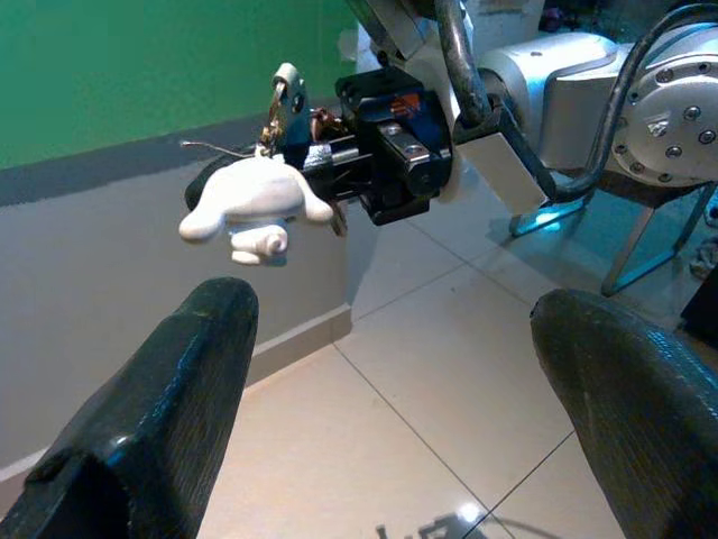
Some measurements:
### Is the white figure charm at (249, 207) nearer the camera than the spot at (336, 54), or is it the reverse?
white figure charm at (249, 207)

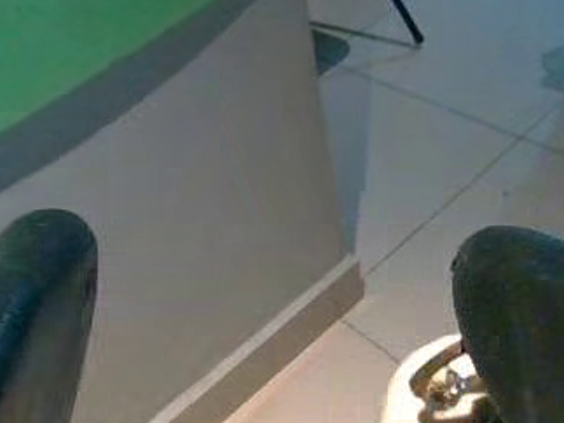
### Is the spot at (304, 392) nearer the camera than the spot at (128, 37), or is it the reverse?
spot at (128, 37)

